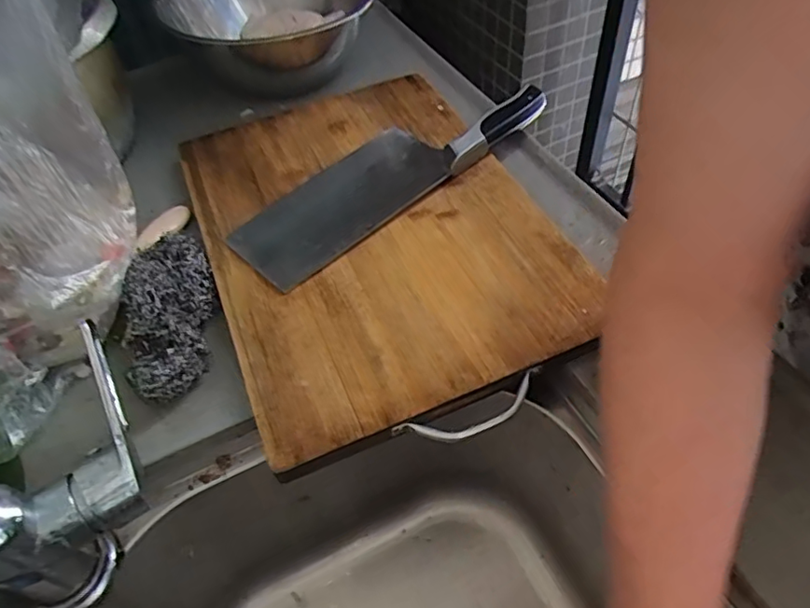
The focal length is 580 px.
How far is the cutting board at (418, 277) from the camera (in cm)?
46.4
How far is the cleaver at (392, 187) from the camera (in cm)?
47.8
